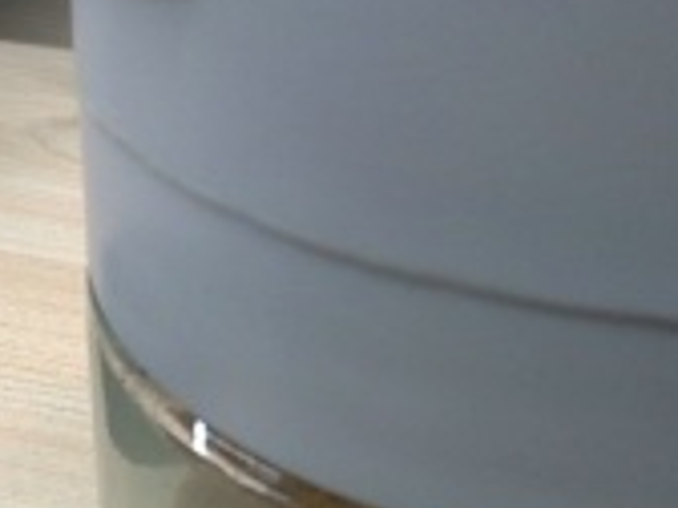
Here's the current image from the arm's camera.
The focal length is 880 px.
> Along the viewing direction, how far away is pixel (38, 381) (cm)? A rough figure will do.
24
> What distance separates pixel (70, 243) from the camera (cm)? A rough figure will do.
30
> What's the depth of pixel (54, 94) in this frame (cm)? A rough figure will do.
41
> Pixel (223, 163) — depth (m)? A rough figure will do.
0.06
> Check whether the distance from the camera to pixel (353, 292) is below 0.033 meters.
No
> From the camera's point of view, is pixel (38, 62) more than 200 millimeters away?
Yes
